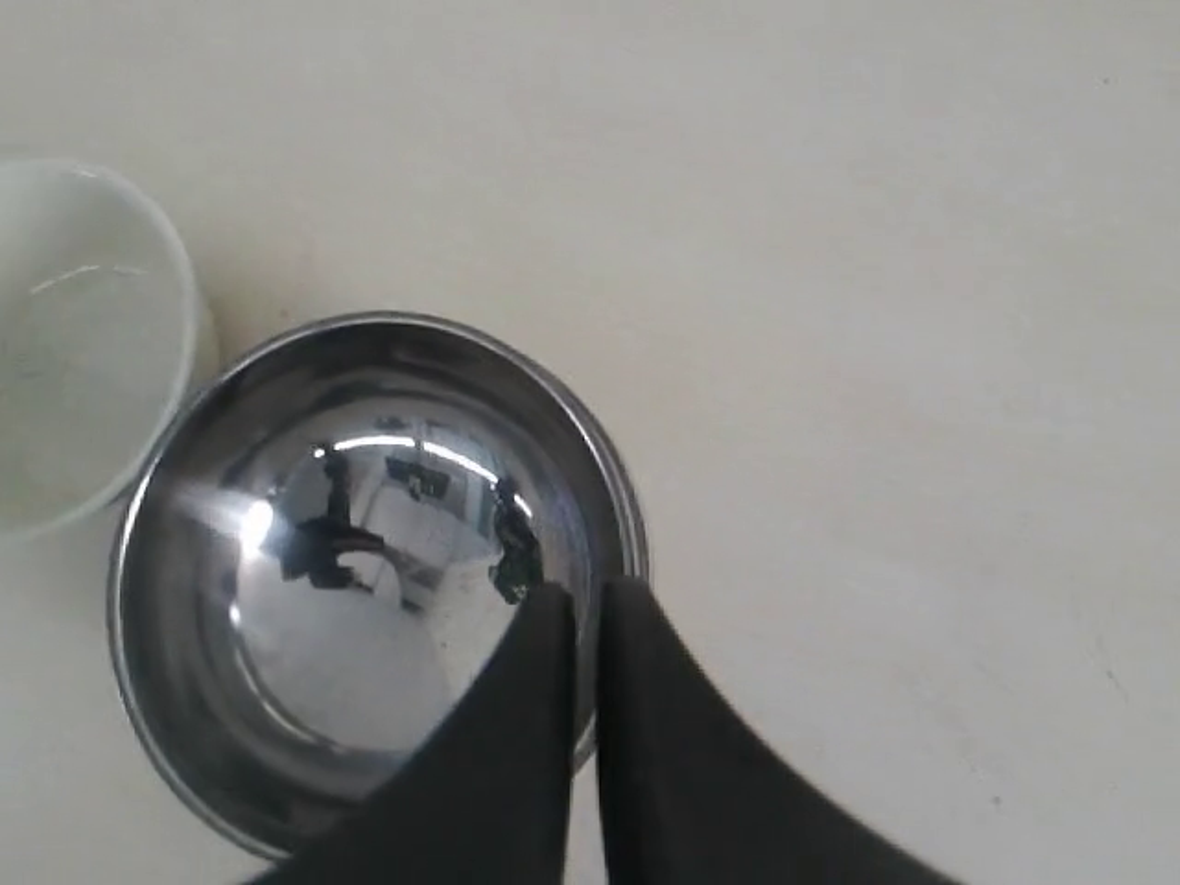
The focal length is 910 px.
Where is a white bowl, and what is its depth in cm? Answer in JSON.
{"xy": [107, 340], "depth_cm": 34.0}
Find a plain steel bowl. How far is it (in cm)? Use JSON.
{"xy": [345, 517], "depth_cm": 26.2}
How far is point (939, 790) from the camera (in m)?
0.26
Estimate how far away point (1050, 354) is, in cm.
27.8
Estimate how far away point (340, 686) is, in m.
0.25
